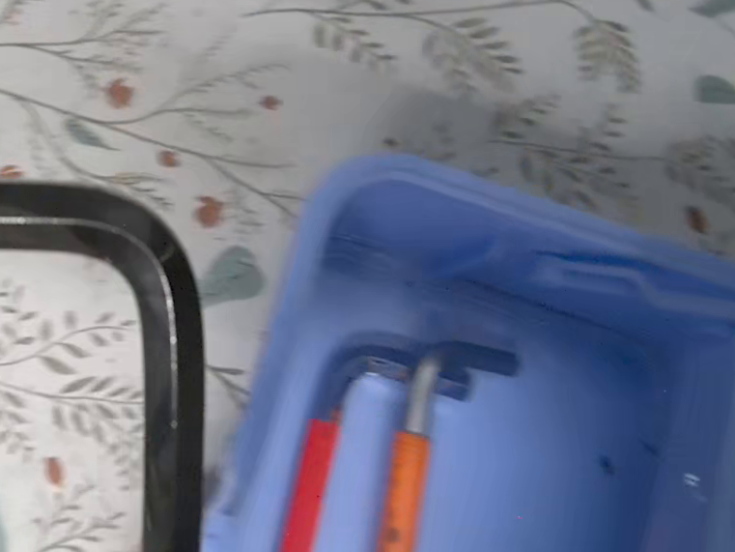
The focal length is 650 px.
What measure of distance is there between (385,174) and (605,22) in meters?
0.151

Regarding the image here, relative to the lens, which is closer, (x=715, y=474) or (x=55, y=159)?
(x=715, y=474)

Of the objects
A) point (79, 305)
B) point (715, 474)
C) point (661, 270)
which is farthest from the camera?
point (79, 305)

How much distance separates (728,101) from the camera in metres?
0.298

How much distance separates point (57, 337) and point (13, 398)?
0.085 feet

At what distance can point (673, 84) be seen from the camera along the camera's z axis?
0.293 m

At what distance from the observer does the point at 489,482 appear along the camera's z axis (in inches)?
10.01

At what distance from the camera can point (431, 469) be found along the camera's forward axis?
0.249m

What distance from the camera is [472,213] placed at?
19.5 cm

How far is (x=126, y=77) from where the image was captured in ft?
0.773

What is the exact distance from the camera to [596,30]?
0.945ft

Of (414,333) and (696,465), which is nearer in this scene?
(696,465)

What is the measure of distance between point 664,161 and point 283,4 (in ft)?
0.508

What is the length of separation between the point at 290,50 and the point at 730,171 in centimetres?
17.1

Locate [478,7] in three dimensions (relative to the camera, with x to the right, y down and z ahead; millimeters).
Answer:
(39, -99, 277)

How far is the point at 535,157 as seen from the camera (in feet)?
0.903

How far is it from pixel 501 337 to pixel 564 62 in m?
0.104

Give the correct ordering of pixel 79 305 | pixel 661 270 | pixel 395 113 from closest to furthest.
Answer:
pixel 661 270 < pixel 79 305 < pixel 395 113

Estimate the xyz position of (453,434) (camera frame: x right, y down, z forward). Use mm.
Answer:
(27, 53, 253)

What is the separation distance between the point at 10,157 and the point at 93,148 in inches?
1.27

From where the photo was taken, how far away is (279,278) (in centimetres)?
24.4

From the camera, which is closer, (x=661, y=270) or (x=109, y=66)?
(x=661, y=270)

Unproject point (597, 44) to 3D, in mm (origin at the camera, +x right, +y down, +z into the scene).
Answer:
(83, -84, 287)
